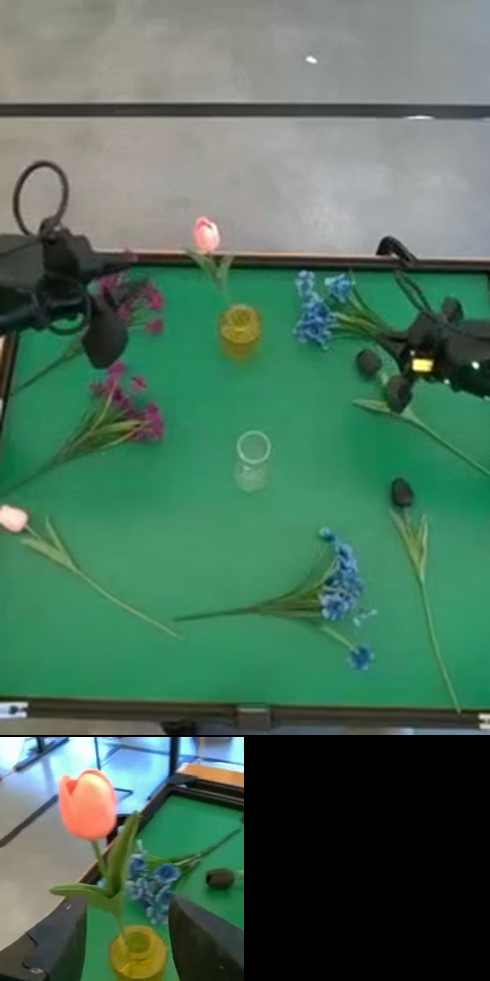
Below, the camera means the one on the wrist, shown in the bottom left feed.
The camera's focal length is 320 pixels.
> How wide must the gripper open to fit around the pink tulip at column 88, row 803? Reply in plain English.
The real-world width of the pink tulip at column 88, row 803 is close to 3.7cm.
